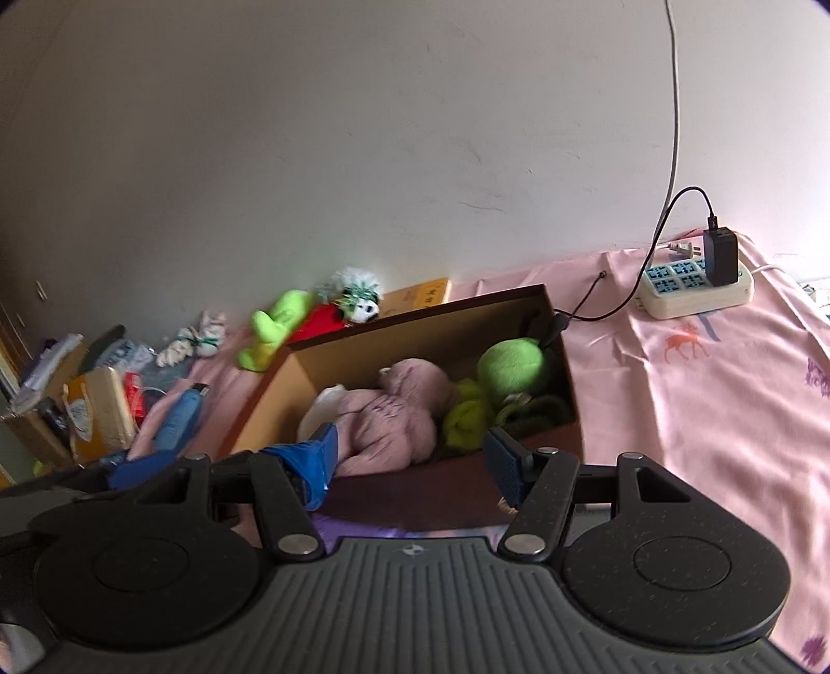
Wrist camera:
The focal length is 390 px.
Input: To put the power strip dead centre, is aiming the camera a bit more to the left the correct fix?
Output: no
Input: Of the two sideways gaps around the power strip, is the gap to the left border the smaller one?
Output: no
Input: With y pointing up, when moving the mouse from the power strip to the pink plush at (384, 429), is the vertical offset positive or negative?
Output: negative
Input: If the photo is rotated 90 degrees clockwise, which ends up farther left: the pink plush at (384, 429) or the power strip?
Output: the pink plush
